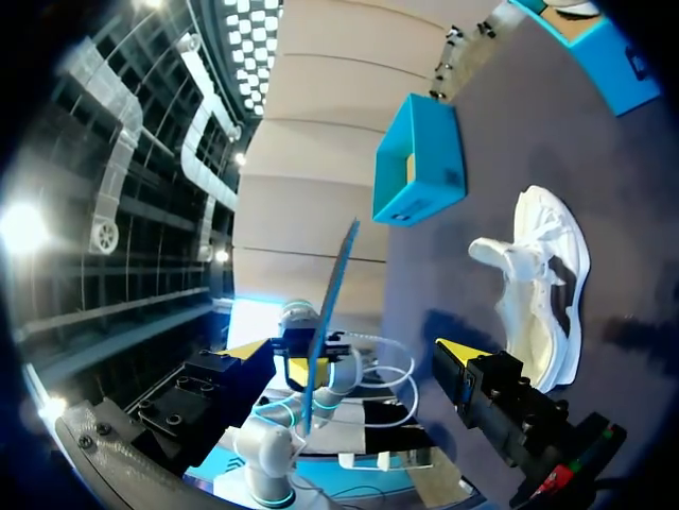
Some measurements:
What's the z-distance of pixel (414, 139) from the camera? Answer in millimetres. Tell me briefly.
From the lens, pixel (414, 139) is about 450 millimetres away.

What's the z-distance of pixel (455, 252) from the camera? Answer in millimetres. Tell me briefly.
From the lens, pixel (455, 252) is about 507 millimetres away.

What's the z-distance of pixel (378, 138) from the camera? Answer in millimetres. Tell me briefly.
From the lens, pixel (378, 138) is about 2121 millimetres away.

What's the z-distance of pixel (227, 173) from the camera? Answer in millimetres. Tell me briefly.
From the lens, pixel (227, 173) is about 5503 millimetres away.

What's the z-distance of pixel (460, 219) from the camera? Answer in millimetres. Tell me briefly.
From the lens, pixel (460, 219) is about 490 millimetres away.

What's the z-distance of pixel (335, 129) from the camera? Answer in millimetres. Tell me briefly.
From the lens, pixel (335, 129) is about 2052 millimetres away.

